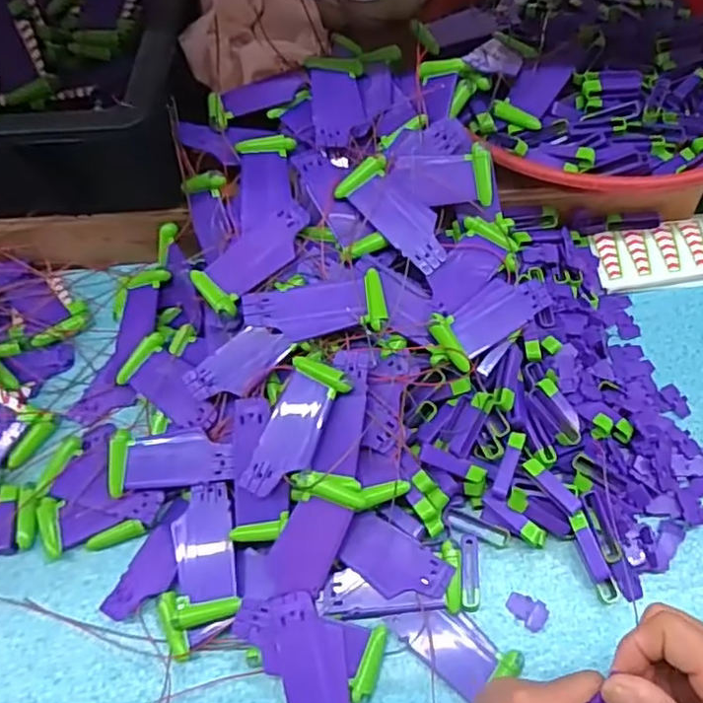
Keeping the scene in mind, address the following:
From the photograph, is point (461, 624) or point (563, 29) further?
point (563, 29)

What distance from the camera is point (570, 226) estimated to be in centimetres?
48.5

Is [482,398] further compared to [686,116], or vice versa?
[686,116]

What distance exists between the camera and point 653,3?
0.517m

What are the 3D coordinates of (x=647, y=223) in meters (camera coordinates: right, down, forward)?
(0.248, -0.108, 0.480)

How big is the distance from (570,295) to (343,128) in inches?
8.20

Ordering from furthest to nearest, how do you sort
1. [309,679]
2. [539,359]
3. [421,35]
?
1. [421,35]
2. [539,359]
3. [309,679]

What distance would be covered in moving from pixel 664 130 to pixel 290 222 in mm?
298

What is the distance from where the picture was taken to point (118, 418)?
0.497 meters

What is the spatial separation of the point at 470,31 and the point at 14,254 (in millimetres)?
404

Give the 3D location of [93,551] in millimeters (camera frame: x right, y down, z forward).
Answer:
(-162, 132, 454)

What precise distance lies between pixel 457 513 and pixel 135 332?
0.904ft

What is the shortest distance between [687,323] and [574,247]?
0.109m

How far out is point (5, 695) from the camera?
0.422 m

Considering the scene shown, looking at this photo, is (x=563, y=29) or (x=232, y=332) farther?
(x=563, y=29)

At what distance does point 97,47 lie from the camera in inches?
22.44

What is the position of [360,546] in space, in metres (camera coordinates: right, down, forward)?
(0.009, 0.124, 0.400)

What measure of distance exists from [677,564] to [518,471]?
0.122 m

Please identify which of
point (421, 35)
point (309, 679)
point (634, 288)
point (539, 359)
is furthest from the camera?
point (421, 35)

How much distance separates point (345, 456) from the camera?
0.403 meters

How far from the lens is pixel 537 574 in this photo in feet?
1.271

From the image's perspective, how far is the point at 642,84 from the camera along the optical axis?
0.463 m

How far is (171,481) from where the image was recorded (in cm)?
44.8
